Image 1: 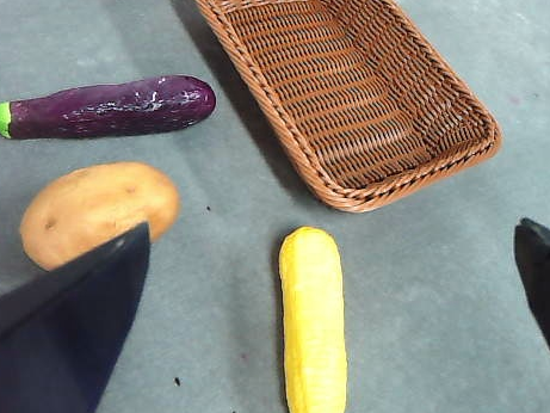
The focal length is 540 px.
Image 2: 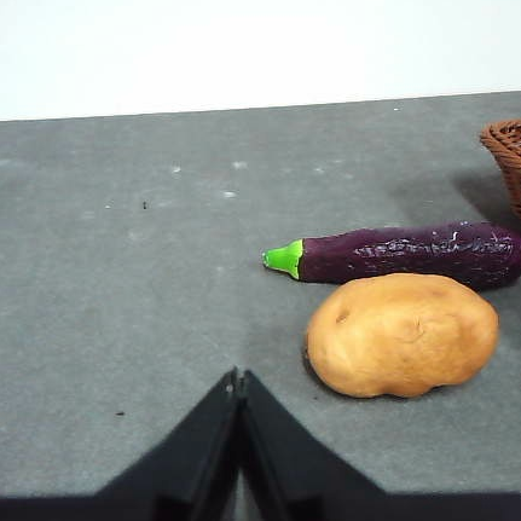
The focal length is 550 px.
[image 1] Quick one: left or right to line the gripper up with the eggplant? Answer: left
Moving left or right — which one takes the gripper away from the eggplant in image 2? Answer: left
